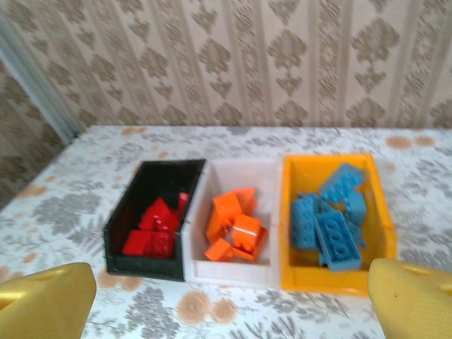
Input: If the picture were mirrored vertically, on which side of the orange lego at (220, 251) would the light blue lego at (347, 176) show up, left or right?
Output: right
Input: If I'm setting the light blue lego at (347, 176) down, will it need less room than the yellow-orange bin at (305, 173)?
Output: yes
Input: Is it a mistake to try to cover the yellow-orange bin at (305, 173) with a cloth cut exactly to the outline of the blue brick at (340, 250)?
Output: yes
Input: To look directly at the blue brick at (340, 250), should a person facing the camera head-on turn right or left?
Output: left
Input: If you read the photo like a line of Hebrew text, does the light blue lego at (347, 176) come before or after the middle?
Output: before
